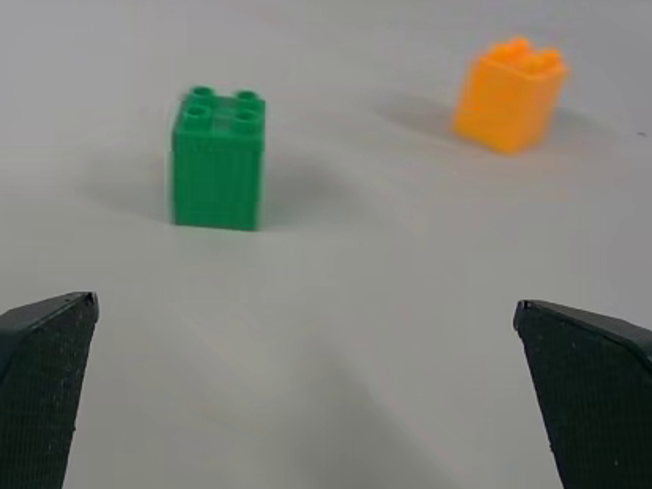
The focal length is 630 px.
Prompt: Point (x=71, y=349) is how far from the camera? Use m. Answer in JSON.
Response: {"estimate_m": 0.088}

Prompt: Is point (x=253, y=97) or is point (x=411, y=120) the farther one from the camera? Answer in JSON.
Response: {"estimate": "point (x=411, y=120)"}

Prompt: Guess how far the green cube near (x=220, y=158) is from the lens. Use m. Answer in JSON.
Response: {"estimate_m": 0.204}

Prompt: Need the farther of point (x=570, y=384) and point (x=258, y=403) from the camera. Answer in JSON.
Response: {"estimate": "point (x=258, y=403)"}

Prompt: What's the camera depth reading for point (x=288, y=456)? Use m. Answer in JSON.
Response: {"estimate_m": 0.138}

